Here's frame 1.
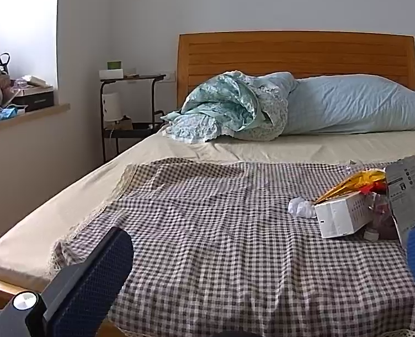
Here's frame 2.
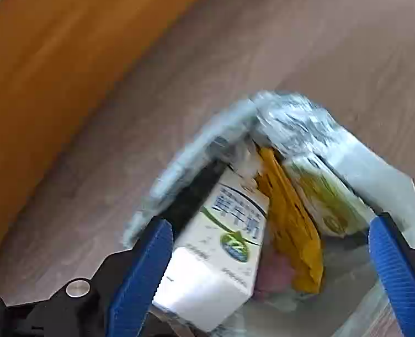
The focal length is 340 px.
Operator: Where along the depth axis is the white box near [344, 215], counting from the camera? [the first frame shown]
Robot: 60.4 centimetres
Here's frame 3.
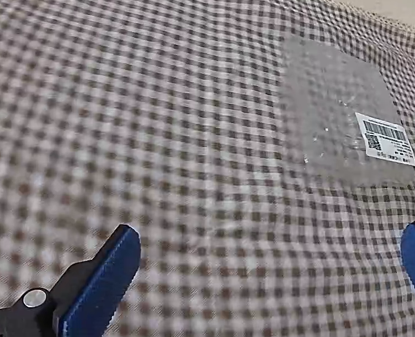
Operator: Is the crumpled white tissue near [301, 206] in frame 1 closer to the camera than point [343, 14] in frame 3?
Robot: no
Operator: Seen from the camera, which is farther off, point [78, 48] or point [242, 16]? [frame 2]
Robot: point [242, 16]
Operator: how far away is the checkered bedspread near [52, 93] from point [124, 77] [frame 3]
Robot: 5.9 centimetres
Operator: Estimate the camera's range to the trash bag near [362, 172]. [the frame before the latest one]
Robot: 30.8 centimetres
